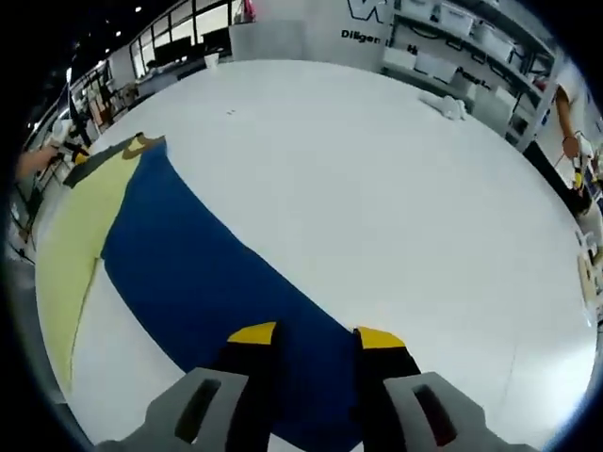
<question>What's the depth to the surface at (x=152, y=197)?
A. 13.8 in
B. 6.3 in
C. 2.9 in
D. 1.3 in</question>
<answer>B</answer>
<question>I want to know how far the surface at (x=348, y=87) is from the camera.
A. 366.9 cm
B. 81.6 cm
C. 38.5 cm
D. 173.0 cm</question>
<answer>C</answer>
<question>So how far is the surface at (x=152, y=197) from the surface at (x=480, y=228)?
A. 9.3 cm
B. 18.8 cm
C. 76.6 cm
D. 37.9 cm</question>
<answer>D</answer>
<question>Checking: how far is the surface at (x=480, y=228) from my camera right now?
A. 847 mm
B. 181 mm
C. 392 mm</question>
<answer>B</answer>
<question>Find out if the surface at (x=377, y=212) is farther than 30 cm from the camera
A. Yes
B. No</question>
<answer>B</answer>
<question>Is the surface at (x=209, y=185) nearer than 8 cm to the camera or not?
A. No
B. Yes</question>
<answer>A</answer>
